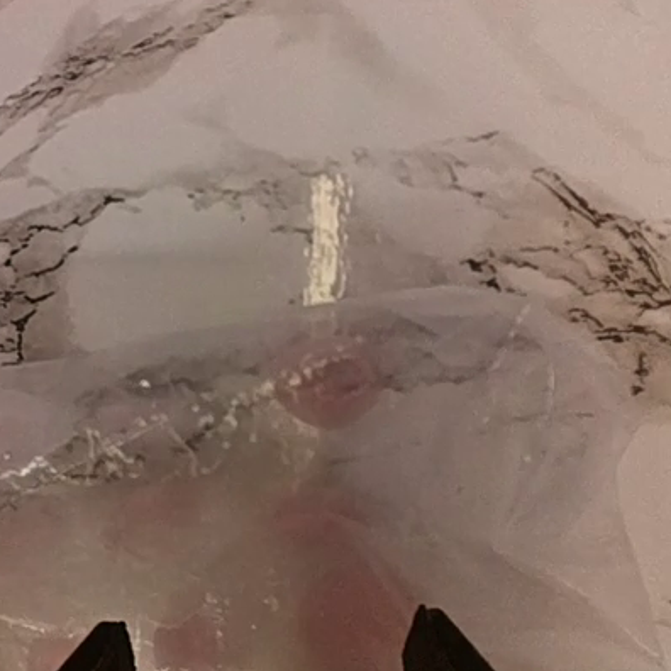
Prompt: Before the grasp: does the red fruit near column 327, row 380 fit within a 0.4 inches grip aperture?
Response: nope

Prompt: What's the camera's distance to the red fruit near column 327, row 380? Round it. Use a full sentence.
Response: From the lens, the red fruit near column 327, row 380 is about 5 inches away.

